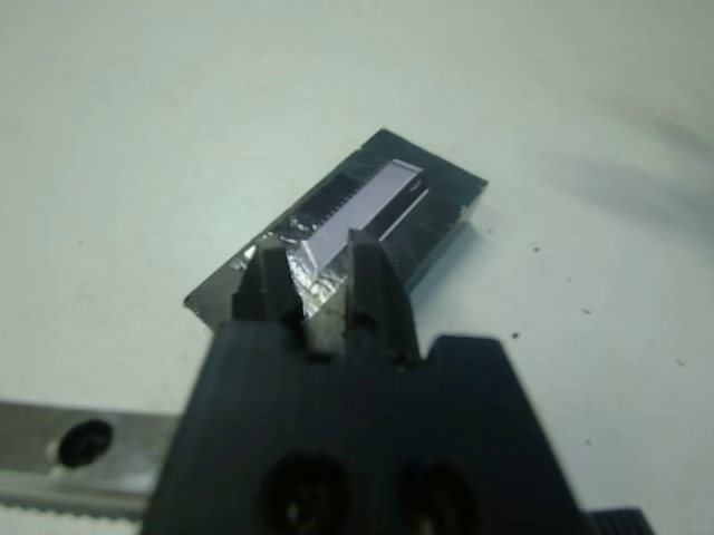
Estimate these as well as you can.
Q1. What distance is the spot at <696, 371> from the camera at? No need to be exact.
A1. About 11 centimetres

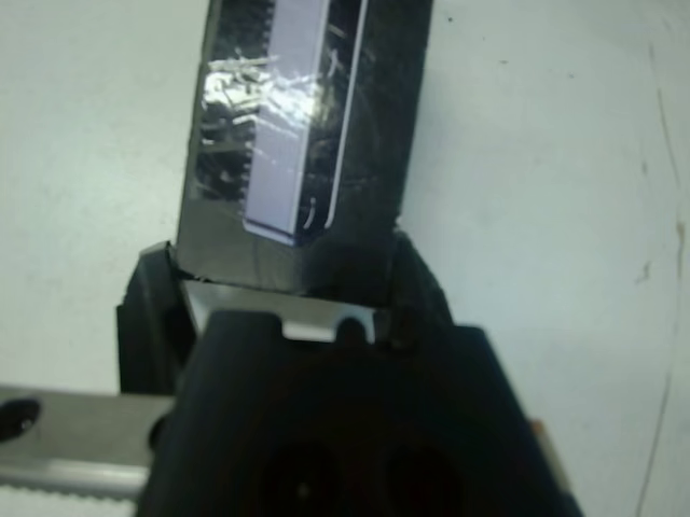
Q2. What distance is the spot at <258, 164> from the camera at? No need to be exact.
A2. About 8 centimetres

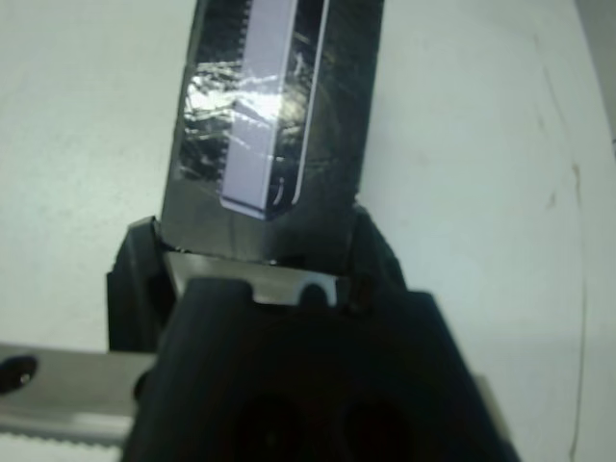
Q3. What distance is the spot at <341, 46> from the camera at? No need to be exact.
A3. About 9 centimetres

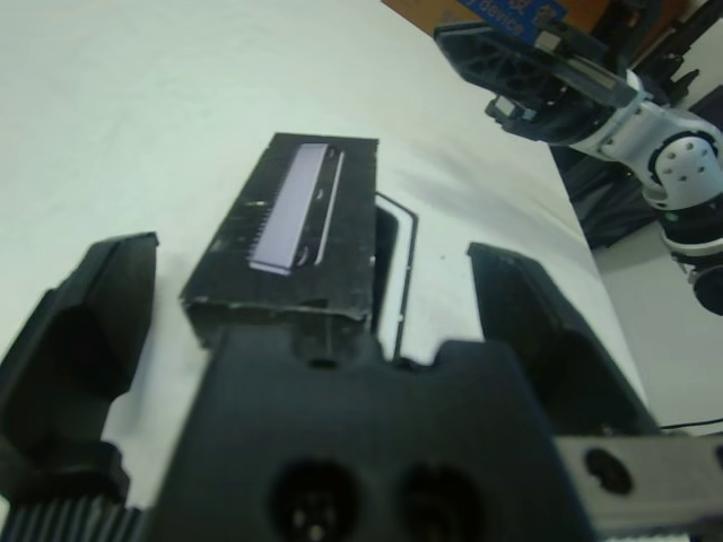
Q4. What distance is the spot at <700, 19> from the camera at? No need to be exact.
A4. About 102 centimetres

